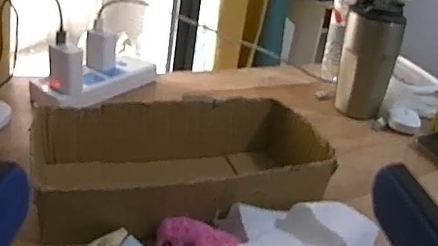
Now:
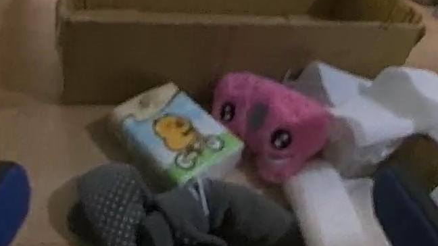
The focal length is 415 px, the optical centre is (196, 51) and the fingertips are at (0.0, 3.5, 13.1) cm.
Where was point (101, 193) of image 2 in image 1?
out of view
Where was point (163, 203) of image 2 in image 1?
out of view
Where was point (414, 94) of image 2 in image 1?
[317, 225]
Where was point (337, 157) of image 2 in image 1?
out of view
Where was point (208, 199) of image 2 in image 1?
out of view
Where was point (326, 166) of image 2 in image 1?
out of view
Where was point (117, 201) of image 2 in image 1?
out of view
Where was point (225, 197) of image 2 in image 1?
out of view
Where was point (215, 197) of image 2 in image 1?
out of view
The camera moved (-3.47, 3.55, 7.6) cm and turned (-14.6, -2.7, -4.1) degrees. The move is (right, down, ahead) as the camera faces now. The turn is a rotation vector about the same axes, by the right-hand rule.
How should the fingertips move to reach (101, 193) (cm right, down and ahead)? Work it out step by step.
Same point in image 1: out of view, so can't triangulate
Depth by eye ≈ 17.4 cm
Right of the camera ≈ -4.3 cm
Down from the camera ≈ 6.4 cm
Offset = (right, down, depth) - fingertips = (-4.3, 6.4, 17.4) - (0.0, 3.5, 13.1) = (-4.3, 2.9, 4.3) cm
Would closing now pinch that exact spot? no
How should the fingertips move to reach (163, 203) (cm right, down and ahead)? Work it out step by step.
Same point in image 1: out of view, so can't triangulate
Depth by eye ≈ 16.9 cm
Right of the camera ≈ -1.4 cm
Down from the camera ≈ 6.5 cm
Offset = (right, down, depth) - fingertips = (-1.4, 6.5, 16.9) - (0.0, 3.5, 13.1) = (-1.4, 3.0, 3.8) cm
Would closing now pinch that exact spot? no
